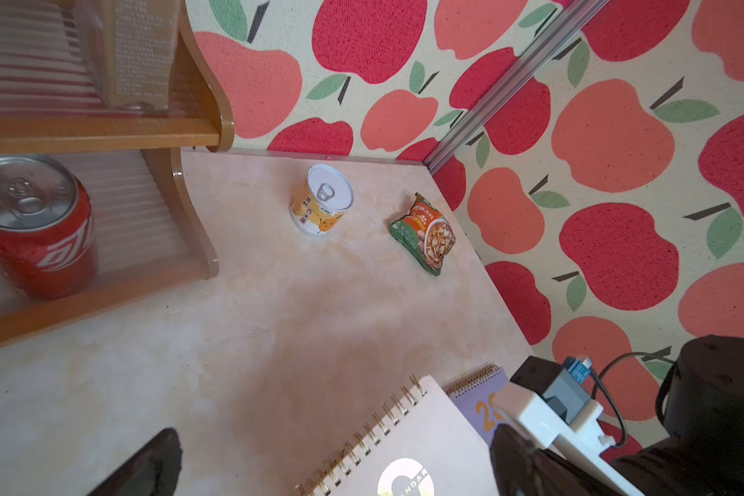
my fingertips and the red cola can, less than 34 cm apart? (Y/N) Y.
